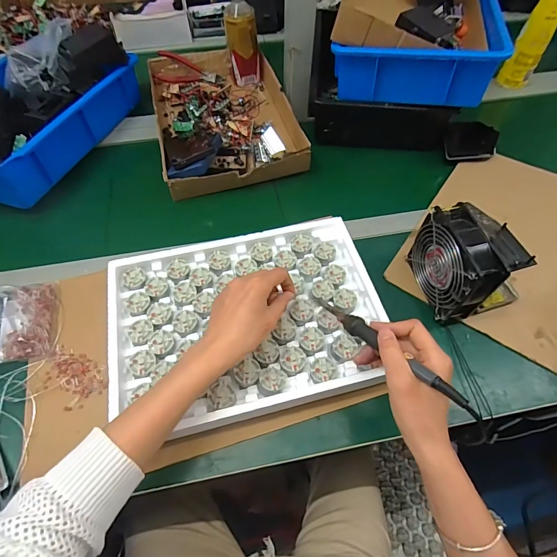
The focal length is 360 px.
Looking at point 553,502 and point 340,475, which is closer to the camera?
point 340,475

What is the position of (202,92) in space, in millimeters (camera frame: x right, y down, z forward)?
(-164, -404, 775)

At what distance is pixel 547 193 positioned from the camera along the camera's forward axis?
66.6 cm

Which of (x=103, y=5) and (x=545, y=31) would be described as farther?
(x=103, y=5)

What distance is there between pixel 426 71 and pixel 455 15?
0.809ft

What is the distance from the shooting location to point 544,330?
0.496 metres

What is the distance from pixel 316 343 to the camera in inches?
17.53

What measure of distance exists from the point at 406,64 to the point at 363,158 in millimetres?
201

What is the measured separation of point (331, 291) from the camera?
19.17 inches

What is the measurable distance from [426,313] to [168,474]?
0.392 m

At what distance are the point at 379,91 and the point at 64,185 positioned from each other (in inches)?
23.55

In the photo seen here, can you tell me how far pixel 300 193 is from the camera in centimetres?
77.2

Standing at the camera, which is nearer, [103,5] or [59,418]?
[59,418]

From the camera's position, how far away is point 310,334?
45.0 centimetres

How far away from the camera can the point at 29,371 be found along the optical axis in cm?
46.5

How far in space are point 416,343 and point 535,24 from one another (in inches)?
32.39

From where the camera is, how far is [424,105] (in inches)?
24.91

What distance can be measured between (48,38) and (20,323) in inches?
22.14

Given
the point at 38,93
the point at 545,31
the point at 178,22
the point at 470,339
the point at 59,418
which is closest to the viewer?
the point at 59,418

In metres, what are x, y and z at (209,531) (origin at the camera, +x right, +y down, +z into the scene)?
(-0.110, 0.402, 0.567)

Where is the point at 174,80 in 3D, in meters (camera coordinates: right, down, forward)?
(-0.243, -0.461, 0.831)

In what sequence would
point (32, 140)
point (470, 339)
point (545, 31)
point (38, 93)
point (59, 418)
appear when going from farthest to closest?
point (545, 31), point (38, 93), point (32, 140), point (470, 339), point (59, 418)

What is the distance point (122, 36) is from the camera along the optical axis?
36.12 inches
